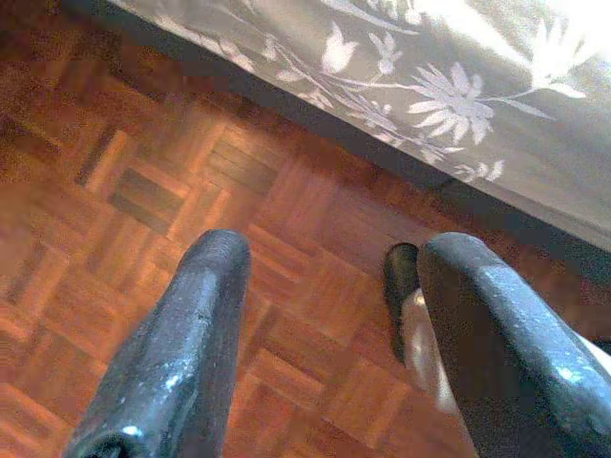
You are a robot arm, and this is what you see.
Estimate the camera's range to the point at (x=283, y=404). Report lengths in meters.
0.686 metres
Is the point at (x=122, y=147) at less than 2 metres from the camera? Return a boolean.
true
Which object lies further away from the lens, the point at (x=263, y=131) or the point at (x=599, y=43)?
the point at (x=263, y=131)
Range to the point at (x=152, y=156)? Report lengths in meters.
0.734 metres
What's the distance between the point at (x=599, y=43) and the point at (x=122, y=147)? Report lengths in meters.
0.736 metres
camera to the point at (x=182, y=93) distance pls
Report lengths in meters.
0.732 metres
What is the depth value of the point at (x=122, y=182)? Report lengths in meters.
0.737 metres
